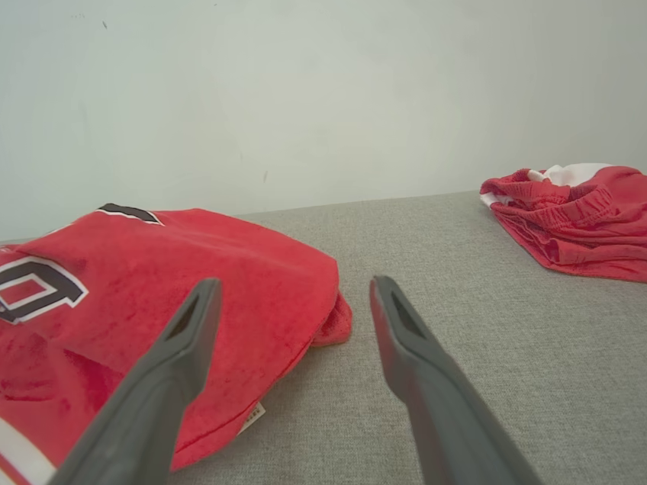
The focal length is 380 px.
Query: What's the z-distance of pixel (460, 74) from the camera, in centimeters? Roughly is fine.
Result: 56 centimeters
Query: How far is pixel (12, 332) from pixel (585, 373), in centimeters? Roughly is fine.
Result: 29 centimeters
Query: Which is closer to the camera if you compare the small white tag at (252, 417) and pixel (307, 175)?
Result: the small white tag at (252, 417)
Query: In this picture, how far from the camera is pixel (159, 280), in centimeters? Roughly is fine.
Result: 17 centimeters
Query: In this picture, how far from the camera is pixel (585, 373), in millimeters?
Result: 199 millimeters
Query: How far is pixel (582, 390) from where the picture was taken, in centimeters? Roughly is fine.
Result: 19 centimeters
